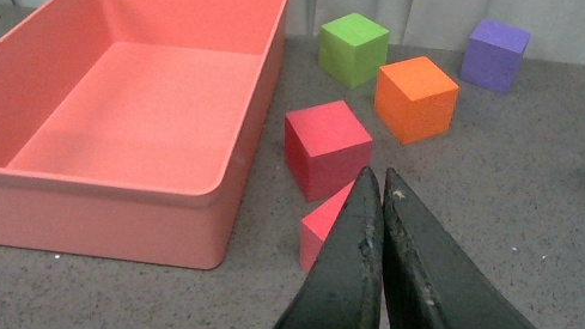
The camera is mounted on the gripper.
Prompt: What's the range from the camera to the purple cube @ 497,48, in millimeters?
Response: Roughly 555 mm from the viewpoint.

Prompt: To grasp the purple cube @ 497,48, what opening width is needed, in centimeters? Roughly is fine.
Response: 6 cm

